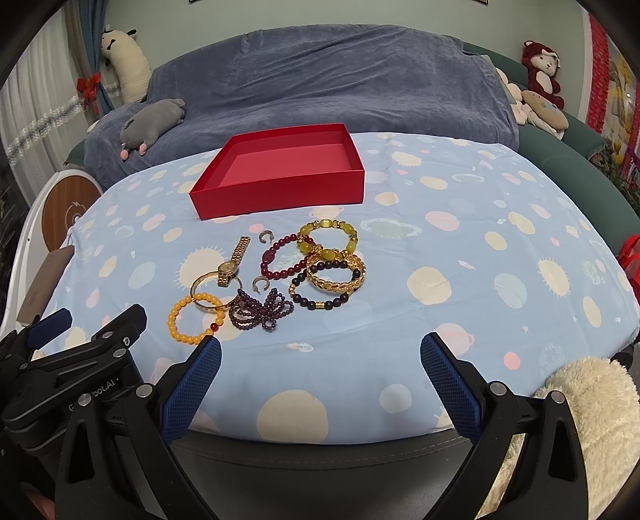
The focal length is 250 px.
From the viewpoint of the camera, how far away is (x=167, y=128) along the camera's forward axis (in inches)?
38.25

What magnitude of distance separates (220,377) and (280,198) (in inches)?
9.07

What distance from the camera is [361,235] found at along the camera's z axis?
0.933ft

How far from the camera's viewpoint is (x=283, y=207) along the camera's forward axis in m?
0.327

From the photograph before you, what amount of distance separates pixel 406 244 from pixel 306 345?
15.8cm

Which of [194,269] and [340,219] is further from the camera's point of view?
[340,219]

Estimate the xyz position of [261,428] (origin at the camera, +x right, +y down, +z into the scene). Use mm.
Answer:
(-45, 119, 154)

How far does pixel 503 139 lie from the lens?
836 millimetres

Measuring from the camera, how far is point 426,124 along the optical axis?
848 mm

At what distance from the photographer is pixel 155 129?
89.3 centimetres

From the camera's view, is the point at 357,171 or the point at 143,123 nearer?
the point at 357,171

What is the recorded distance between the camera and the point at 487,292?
8.50 inches

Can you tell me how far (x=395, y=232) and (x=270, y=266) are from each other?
0.150 m

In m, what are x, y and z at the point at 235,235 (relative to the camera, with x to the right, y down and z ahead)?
(-0.110, -0.044, 0.303)

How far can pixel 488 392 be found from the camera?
6.2cm

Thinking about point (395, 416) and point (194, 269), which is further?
point (194, 269)

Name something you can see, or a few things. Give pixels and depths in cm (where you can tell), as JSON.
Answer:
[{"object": "orange bead bracelet", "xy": [194, 322]}, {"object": "gold watch", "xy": [232, 264], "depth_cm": 25.9}, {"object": "gold chain bracelet", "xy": [336, 274]}, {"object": "black bead bracelet", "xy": [324, 300]}, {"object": "purple beads", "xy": [260, 310], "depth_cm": 21.7}, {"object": "table", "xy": [480, 256], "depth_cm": 24.9}]

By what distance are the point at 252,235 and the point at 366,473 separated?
276 millimetres
